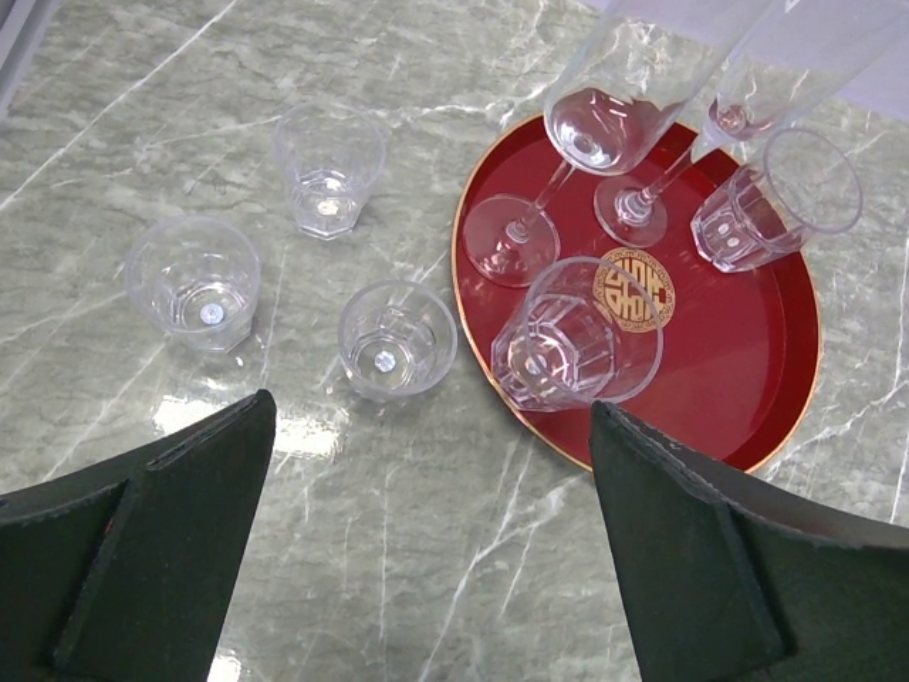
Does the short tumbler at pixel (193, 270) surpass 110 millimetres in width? Nope
